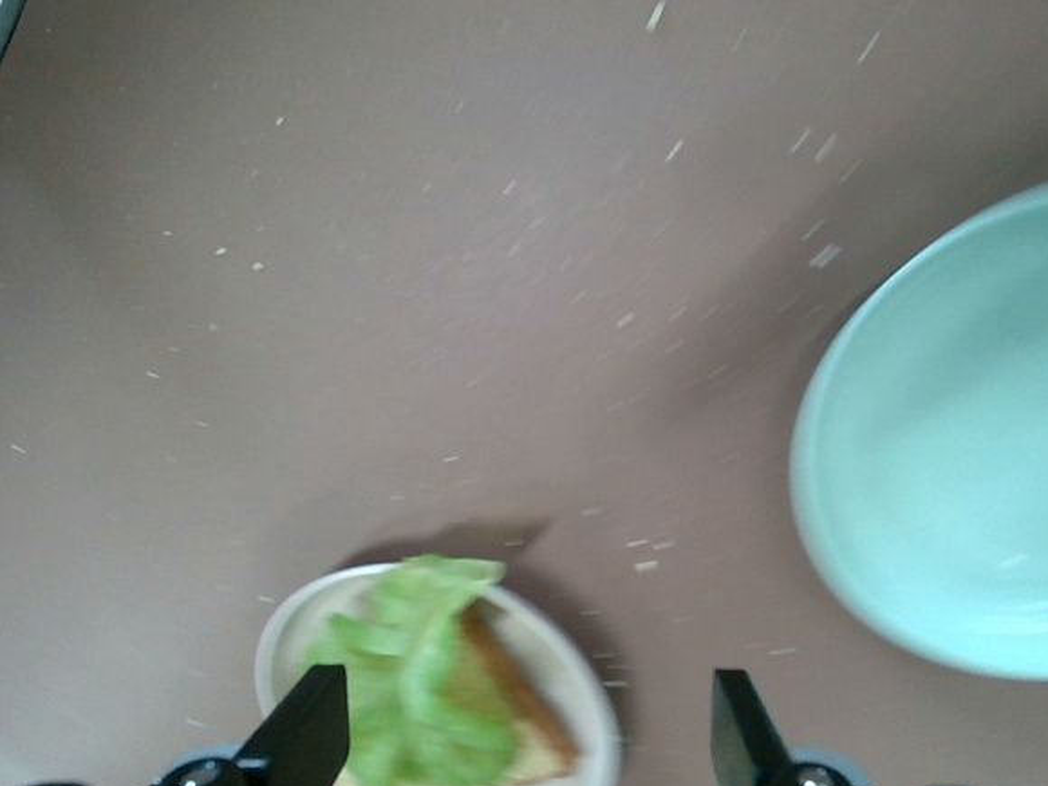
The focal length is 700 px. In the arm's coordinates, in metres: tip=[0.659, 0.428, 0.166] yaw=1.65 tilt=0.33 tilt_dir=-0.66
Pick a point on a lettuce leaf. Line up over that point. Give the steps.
Lettuce leaf: at (430, 718)
Where the gripper would land: (638, 440)
Offset right in the picture ≈ -0.107 m
Offset up in the picture ≈ -0.162 m
Picture right, in the arm's axes = (cos(yaw), sin(yaw)) = (cos(1.65), sin(1.65)) = (-0.079, 0.997)
Picture up, in the arm's axes = (-sin(yaw), cos(yaw)) = (-0.997, -0.079)
Move = offset right · picture right + offset up · picture up = -0.107 · (-0.079, 0.997) + (-0.162) · (-0.997, -0.079) = (0.170, -0.094) m
Goal = tip + move = (0.659, 0.428) + (0.170, -0.094) = (0.829, 0.334) m
Length of the move = √(0.170² + (-0.094)²) = 0.194 m
Lined up before moving (within 0.02 m)? 0.194 ≥ 0.02, so no
